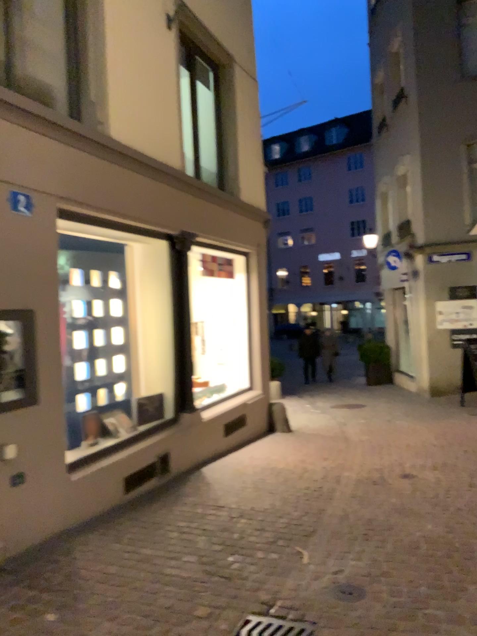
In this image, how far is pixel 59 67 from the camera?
4312 millimetres

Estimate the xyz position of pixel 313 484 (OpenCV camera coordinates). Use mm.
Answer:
(712, 1633, 4996)

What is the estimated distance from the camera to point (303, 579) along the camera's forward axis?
308 centimetres

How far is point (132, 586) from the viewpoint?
9.91ft

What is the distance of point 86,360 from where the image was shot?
487 centimetres

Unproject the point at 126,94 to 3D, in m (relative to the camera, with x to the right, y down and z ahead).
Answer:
(-0.99, -1.93, 4.73)

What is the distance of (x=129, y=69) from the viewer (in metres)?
4.74

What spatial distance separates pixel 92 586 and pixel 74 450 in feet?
5.72

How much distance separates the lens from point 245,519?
407cm

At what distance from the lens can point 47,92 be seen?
13.8 feet

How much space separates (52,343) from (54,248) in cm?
68

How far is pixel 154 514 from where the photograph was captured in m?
4.20

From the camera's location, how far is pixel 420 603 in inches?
109

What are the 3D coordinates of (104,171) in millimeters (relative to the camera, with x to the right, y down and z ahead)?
(-1103, -1157, 4395)

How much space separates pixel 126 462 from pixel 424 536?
97.4 inches

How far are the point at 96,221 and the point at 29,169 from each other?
858mm

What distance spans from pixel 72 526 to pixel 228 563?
4.29 feet
